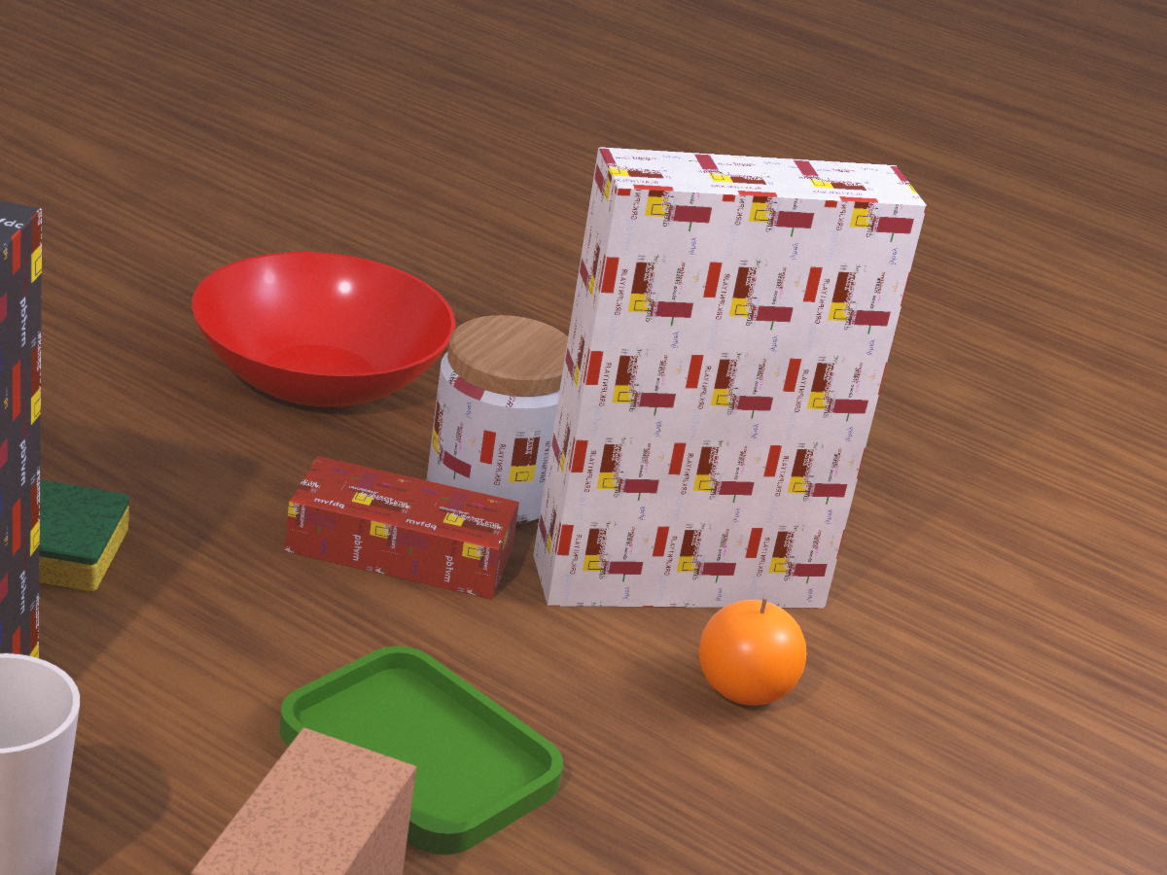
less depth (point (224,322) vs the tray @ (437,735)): The tray @ (437,735)
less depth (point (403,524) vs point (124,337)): Point (403,524)
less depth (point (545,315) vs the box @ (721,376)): The box @ (721,376)
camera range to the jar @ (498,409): 122.6 centimeters
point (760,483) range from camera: 118.9 centimeters
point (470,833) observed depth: 101.1 centimeters
